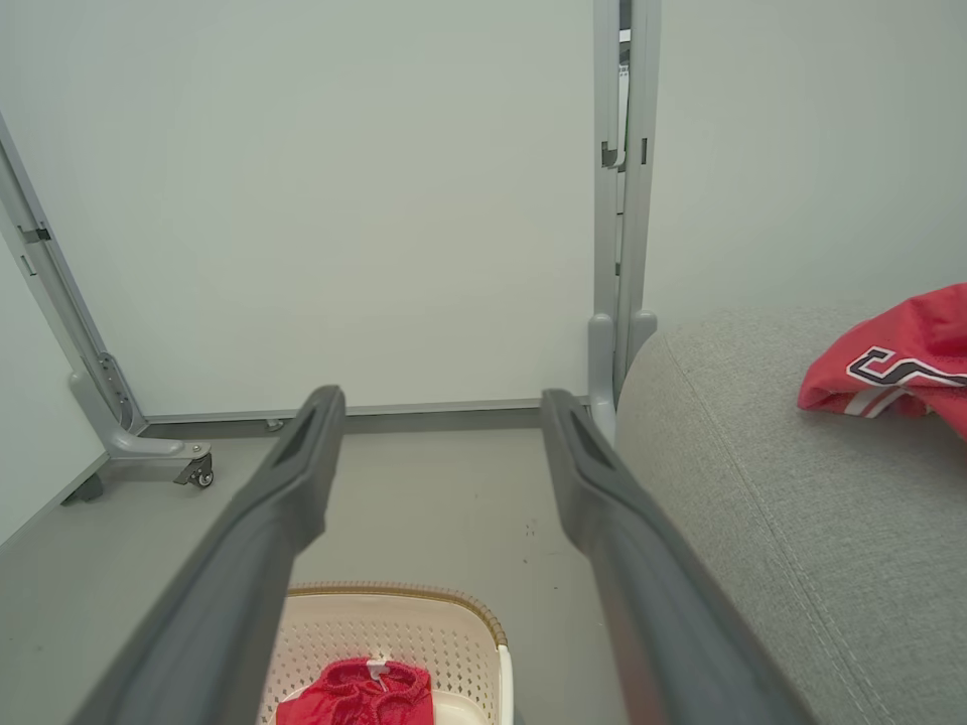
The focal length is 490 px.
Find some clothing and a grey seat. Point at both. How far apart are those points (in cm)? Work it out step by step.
Clothing: at (369, 691), depth ≈ 51.0 cm
Grey seat: at (883, 555), depth ≈ 24.5 cm
Gap in the image plane ≈ 38.2 cm
Depth gap = 51.0 − 24.5 = 26.5 cm
Distance = √(gap in the image plane² + depth gap²) = √(38.2² + 26.5²) = 46.5 cm
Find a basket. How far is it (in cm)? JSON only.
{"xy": [427, 627], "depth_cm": 50.4}
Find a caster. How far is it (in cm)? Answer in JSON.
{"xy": [198, 474], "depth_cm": 92.4}
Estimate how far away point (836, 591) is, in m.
0.246
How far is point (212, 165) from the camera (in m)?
0.791
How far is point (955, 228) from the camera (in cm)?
67.0
